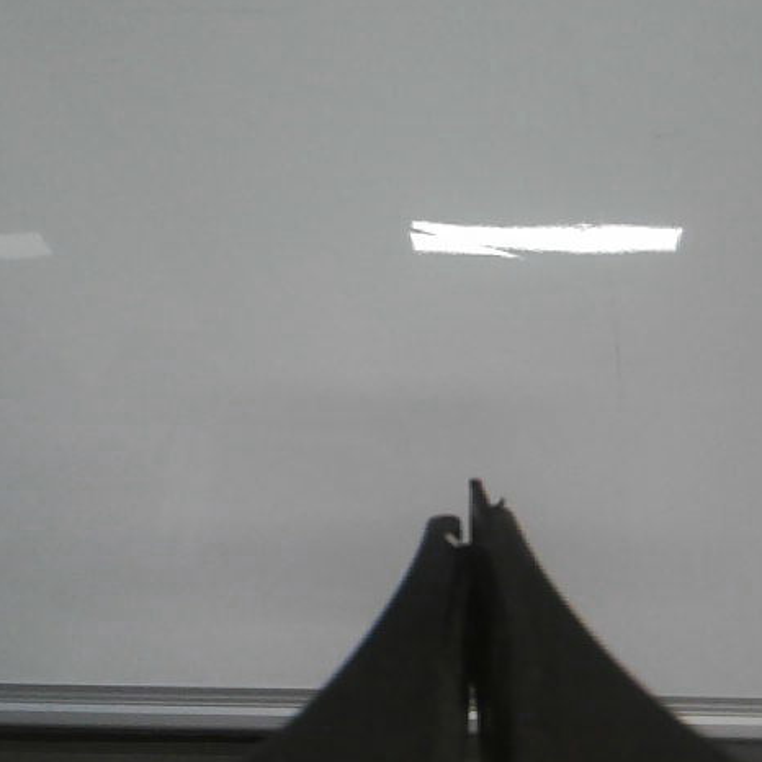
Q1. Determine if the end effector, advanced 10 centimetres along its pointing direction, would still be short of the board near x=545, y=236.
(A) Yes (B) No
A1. (A) Yes

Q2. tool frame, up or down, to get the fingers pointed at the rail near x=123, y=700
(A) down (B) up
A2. (A) down

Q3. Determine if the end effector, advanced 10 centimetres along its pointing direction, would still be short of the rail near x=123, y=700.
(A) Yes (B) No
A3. (A) Yes

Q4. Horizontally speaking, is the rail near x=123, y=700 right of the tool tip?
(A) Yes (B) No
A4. (B) No

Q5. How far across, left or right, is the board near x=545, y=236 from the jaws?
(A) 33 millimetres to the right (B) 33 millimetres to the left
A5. (A) 33 millimetres to the right

